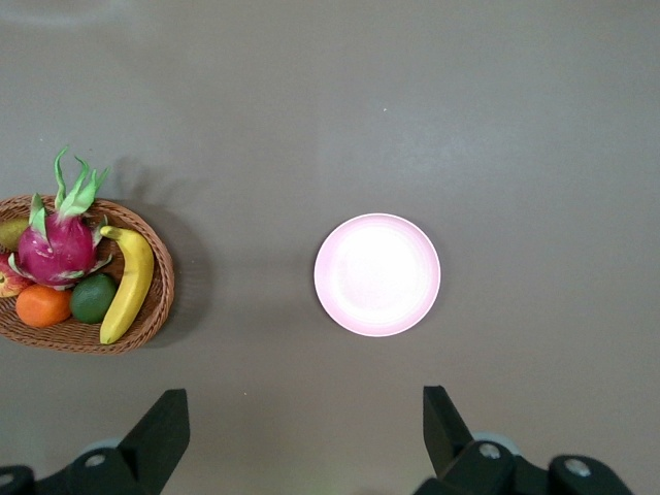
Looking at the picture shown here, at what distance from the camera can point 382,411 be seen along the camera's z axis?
2.218 ft

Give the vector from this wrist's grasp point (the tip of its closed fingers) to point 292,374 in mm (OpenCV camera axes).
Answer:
(-57, 154, 514)

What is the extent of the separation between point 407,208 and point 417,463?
439mm

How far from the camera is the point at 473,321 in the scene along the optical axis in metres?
0.645

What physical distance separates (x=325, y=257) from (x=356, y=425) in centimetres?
30.0

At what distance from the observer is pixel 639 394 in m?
0.644

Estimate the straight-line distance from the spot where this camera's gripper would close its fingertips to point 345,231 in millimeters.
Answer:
470

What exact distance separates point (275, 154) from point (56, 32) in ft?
1.307

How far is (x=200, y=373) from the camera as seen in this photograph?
689mm

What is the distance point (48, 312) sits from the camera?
60.6cm

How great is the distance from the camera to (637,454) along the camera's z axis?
658mm

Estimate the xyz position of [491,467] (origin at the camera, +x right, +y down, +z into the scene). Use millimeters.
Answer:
(39, 54, 97)

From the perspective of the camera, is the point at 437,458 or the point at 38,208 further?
the point at 38,208

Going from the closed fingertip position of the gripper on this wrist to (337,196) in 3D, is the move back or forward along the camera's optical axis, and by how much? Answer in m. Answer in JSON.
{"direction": "forward", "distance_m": 0.469}

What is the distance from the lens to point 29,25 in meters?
0.628

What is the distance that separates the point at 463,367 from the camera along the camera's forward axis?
65.7cm

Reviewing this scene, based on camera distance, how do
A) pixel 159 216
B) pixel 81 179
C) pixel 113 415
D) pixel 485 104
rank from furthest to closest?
pixel 113 415, pixel 159 216, pixel 485 104, pixel 81 179

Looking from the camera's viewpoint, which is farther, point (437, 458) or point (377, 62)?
point (377, 62)

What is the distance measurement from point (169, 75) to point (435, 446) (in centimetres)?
66.4

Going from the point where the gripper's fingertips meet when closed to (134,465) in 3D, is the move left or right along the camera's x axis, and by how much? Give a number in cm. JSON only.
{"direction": "left", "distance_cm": 4.5}

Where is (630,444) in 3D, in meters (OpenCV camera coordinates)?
(0.494, 0.325, 0.656)

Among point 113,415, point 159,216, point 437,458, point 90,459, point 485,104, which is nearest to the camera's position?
point 90,459

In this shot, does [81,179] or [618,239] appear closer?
[81,179]

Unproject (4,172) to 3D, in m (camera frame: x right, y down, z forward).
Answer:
(-0.547, -0.128, 0.659)

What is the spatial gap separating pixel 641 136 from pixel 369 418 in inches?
24.15

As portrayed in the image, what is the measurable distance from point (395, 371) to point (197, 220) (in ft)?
1.352

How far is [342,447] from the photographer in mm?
690
